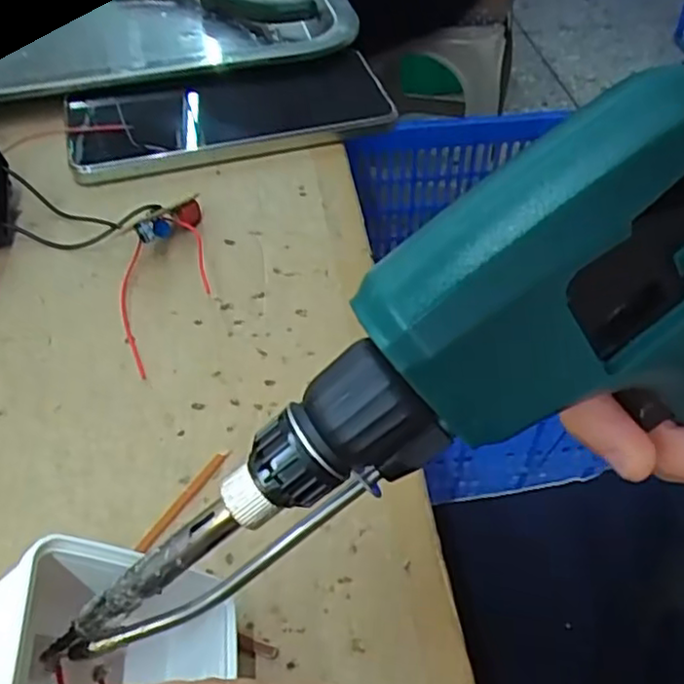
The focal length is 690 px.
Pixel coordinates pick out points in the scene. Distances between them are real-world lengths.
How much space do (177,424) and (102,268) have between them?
93mm

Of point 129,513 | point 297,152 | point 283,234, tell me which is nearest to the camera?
point 129,513

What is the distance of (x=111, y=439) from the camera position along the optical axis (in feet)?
0.755

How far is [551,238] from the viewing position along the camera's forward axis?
11.8 centimetres

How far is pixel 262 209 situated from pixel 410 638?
0.199m

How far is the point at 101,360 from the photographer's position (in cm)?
25.6

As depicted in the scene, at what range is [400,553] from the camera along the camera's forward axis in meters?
0.199

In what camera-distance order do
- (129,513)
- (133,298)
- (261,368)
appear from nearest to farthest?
(129,513), (261,368), (133,298)

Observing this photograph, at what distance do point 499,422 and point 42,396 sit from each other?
0.172 metres

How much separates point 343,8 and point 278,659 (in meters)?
0.369

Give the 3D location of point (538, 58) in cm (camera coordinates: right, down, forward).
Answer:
(65.2, -94.0, 227.5)

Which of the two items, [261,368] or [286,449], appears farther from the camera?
[261,368]

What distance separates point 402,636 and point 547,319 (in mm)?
103

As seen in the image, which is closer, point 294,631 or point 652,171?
point 652,171

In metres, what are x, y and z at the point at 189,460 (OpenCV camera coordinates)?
(-0.050, 0.039, 0.225)

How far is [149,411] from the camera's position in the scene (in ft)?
0.779

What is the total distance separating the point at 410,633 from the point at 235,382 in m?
0.105

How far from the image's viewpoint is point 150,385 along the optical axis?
9.69 inches

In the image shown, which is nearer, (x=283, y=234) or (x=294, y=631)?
(x=294, y=631)

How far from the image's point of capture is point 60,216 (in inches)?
12.20

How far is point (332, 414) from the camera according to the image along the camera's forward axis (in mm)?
134

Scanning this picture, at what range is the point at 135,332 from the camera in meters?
0.262

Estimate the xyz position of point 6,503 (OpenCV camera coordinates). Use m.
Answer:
(-0.104, 0.050, 0.212)
